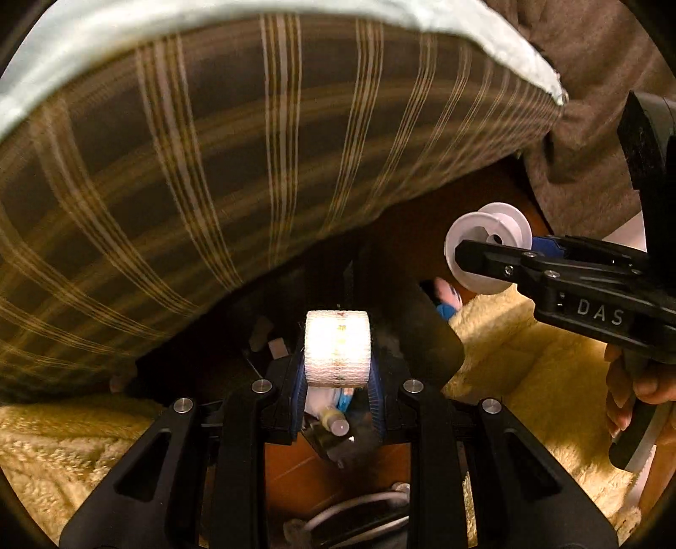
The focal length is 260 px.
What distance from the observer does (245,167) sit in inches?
3.44

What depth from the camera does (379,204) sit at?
20.3cm

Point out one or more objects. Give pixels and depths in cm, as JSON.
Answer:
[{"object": "gauze roll", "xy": [337, 349], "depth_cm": 9.5}]

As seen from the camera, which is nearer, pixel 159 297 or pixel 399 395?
pixel 399 395

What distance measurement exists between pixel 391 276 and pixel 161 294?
241mm

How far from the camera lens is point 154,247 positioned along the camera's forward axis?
8.6cm

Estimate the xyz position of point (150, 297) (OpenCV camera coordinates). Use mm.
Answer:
(-97, 13, 109)

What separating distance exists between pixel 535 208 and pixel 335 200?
1.093m

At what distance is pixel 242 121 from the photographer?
0.234 ft

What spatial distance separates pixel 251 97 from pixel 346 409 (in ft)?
1.274

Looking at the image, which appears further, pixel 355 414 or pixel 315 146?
pixel 355 414

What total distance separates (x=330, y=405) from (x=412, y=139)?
1.143 feet

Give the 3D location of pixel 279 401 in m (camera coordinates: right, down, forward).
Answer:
(-0.018, 0.040, 0.072)

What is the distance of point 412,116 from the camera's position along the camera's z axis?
0.121 meters

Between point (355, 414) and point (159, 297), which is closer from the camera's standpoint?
point (159, 297)

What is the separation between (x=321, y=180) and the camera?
0.397ft

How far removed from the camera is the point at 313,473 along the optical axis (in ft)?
1.086

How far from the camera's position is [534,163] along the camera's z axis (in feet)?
2.556
